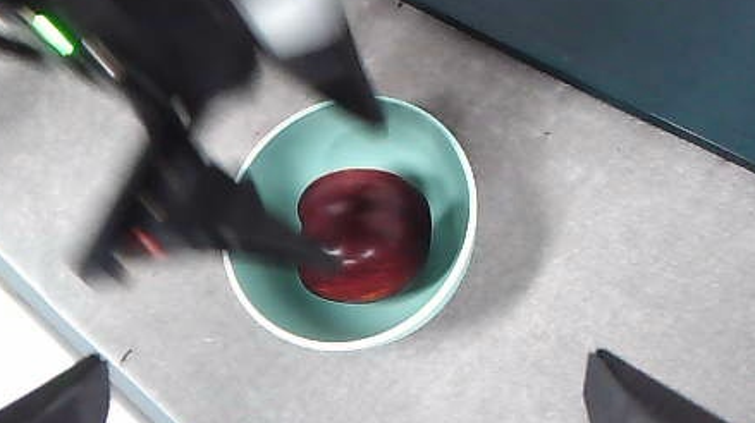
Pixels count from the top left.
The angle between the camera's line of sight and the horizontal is 64°.
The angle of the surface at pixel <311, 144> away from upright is 16°.
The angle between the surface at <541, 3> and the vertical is 90°.
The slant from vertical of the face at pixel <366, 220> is 75°.
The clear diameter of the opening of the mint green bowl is 11 cm.
